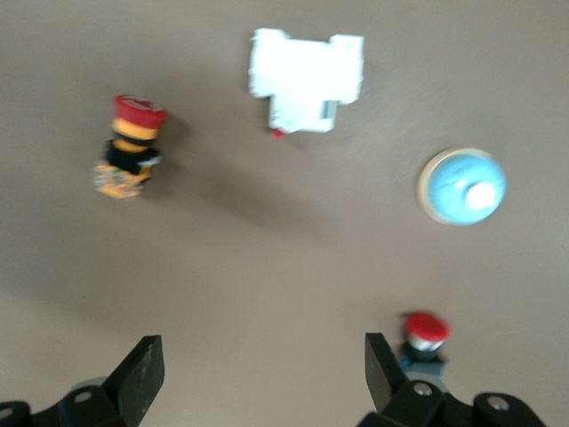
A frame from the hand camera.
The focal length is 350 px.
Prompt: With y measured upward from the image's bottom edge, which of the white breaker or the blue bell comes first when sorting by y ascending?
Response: the blue bell

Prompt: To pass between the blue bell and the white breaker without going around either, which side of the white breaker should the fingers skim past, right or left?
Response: right

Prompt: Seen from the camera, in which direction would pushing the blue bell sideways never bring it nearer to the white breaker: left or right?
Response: right

